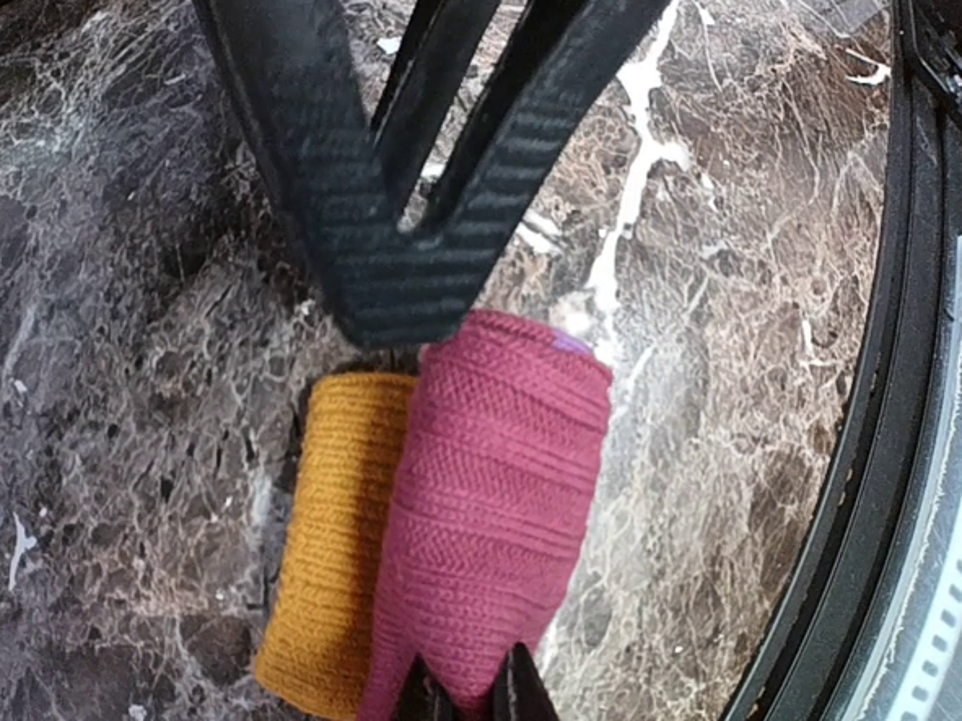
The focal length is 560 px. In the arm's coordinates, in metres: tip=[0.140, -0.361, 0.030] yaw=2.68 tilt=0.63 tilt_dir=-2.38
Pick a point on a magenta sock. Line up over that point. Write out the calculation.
Magenta sock: at (508, 410)
Spot straight below the gripper: (472, 663)
Gap right in the picture ~ 0.003 m
Gap up in the picture ~ 0.044 m
Picture right, in the arm's axes = (cos(yaw), sin(yaw)) = (cos(2.68), sin(2.68)) = (-0.895, 0.445)
Picture up, in the arm's axes = (-sin(yaw), cos(yaw)) = (-0.445, -0.895)
Move = gap right * picture right + gap up * picture up = 0.003 * (-0.895, 0.445) + 0.044 * (-0.445, -0.895) = (-0.022, -0.038) m
Goal = tip + move = (0.140, -0.361) + (-0.022, -0.038) = (0.118, -0.399) m
Length of the move = sqrt((-0.022)**2 + (-0.038)**2) = 0.044 m
Lined up already (within 0.02 m)? 0.044 >= 0.02, so no
